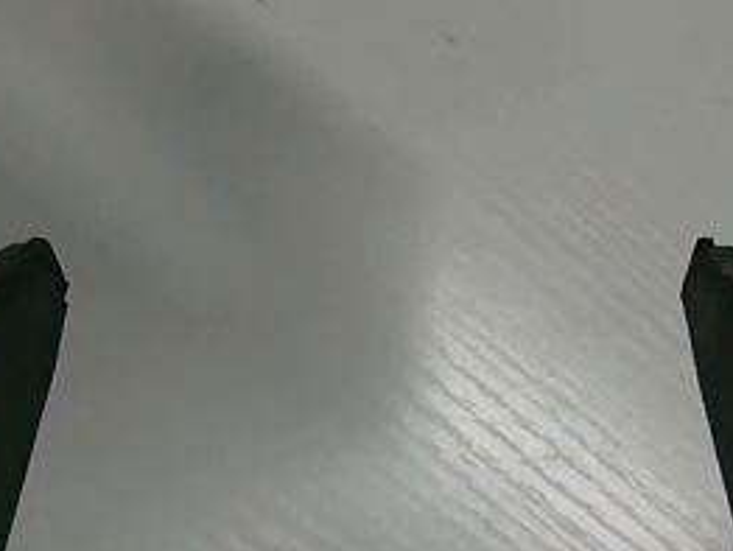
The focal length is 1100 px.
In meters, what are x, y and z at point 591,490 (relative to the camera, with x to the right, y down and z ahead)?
(0.051, 0.047, 0.250)

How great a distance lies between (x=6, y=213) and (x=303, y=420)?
74mm

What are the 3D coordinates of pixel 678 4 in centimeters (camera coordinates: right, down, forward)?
(7.3, -6.3, 24.6)

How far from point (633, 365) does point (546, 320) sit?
23 millimetres

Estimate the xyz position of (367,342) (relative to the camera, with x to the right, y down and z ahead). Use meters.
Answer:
(0.001, 0.014, 0.239)

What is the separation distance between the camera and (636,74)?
0.805ft

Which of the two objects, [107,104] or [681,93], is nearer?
[107,104]

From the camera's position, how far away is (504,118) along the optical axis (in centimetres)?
24.1

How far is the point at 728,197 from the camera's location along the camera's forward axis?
0.825 ft

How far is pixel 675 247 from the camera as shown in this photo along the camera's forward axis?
250 mm

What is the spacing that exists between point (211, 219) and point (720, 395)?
4.91 inches

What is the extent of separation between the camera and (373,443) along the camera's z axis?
0.241 metres

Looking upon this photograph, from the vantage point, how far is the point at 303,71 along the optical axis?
232 mm

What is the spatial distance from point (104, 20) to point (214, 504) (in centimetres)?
10.3

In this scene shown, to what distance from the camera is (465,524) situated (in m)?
0.246

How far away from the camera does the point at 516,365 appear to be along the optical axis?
9.65 inches

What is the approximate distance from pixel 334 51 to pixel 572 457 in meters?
0.104

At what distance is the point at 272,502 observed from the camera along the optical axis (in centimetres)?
23.8

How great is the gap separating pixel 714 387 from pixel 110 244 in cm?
13.3
